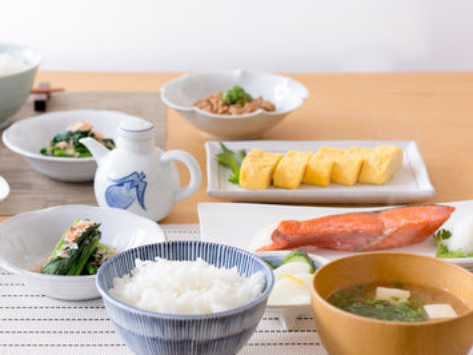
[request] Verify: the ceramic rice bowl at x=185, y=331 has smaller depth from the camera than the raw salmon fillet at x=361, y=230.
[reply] yes
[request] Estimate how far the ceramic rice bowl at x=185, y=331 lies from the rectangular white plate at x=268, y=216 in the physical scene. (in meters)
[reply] 0.264 m
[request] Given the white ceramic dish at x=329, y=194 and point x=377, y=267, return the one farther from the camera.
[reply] the white ceramic dish at x=329, y=194
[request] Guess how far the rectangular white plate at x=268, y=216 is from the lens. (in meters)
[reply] 1.029 m
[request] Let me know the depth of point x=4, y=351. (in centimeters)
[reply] 87.4 cm
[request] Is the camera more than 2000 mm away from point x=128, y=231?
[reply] no
